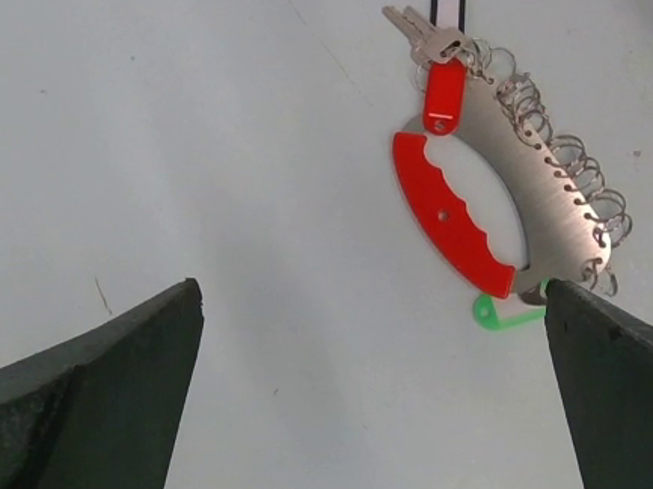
In camera coordinates, the green key at (501,313) has a depth of 344 millimeters.
Measured at the fingertips, my distance to the red key at (444,97) is 233 millimeters.
To line the gripper up with the green key at (501,313), it needs to move 75 millimeters to the right.
Along where the gripper points, the separation between its tips and the black-rimmed label tag at (448,6) is 264 millimeters.
The lateral correction needed for the black-rimmed label tag at (448,6) is to the right.
